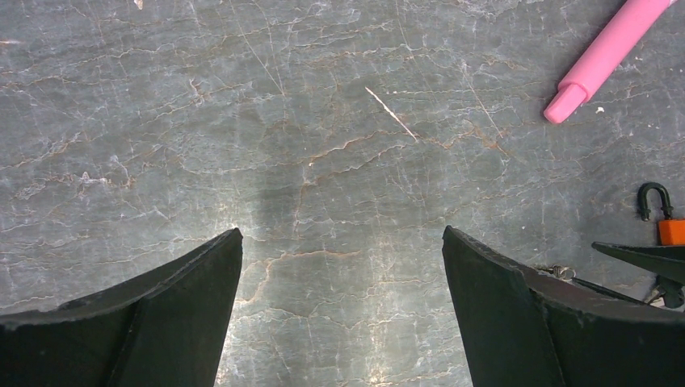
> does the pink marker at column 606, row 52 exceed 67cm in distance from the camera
no
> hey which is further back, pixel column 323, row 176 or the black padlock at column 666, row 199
The black padlock at column 666, row 199 is further.
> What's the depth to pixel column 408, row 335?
Pixel column 408, row 335 sits about 32.2cm away.
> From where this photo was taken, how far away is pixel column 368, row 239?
About 31.7cm from the camera.
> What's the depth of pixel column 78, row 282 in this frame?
Approximately 27.2cm.
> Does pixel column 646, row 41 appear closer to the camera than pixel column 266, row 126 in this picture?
no
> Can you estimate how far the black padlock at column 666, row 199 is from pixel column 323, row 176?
~37.2cm
